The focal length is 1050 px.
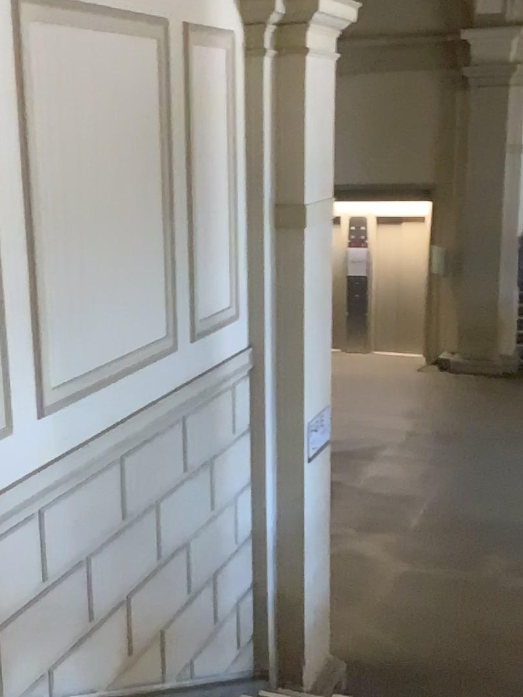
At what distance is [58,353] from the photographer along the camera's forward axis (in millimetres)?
3895

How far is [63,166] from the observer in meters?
3.87

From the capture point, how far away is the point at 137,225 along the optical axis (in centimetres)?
447

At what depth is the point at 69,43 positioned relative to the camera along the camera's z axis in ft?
12.7

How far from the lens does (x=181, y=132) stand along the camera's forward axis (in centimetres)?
485

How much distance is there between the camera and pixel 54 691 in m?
3.98

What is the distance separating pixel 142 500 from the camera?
4685 mm
